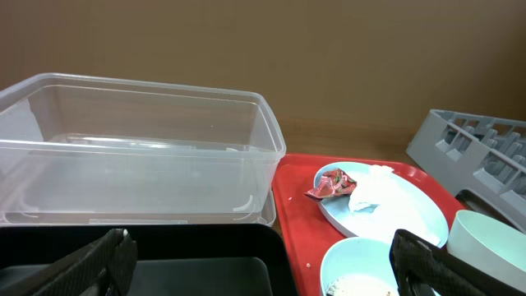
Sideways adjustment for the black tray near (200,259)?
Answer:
6.4 centimeters to the left, more or less.
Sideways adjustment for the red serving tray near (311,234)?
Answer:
5.8 centimeters to the right, more or less.
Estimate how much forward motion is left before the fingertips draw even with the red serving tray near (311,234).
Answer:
17.5 centimeters.
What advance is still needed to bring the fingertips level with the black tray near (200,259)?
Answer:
12.3 centimeters forward.
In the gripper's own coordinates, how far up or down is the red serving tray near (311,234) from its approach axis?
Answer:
It's 16.5 centimeters down.
